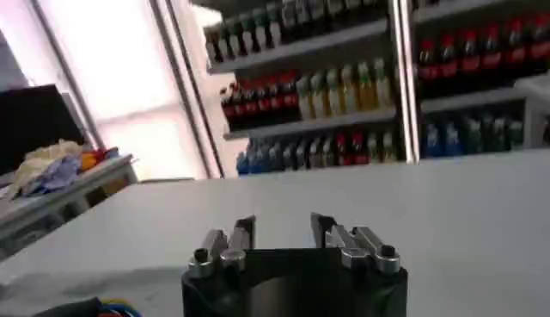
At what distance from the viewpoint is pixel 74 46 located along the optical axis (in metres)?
2.485

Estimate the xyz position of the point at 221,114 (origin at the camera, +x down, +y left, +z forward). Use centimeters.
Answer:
(-39.0, 44.8, 223.8)

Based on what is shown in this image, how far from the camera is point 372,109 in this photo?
50.26 inches

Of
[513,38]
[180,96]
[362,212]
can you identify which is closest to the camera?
[362,212]

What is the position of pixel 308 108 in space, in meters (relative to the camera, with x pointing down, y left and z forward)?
(-0.267, -0.147, 1.369)

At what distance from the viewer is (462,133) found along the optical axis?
1214mm

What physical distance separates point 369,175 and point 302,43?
90.4 centimetres

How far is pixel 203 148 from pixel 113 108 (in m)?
0.988

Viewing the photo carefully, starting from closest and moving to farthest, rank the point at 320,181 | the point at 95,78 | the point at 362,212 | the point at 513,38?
1. the point at 362,212
2. the point at 320,181
3. the point at 513,38
4. the point at 95,78

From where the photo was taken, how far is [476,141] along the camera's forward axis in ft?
3.822

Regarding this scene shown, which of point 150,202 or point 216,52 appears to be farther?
point 216,52

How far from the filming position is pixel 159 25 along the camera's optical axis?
2.094 m

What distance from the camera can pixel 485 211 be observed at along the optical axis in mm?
382

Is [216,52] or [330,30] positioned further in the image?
[216,52]

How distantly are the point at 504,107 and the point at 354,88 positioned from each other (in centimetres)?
65.9

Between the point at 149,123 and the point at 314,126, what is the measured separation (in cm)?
178.9

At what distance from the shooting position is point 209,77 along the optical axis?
7.075ft

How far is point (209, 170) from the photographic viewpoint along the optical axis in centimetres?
248.1

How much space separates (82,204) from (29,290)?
1369 millimetres

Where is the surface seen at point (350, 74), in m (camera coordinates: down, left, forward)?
(-0.398, -0.322, 1.270)

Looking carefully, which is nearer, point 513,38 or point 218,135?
point 513,38

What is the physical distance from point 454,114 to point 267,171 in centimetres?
95.2

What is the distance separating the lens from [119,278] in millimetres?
444
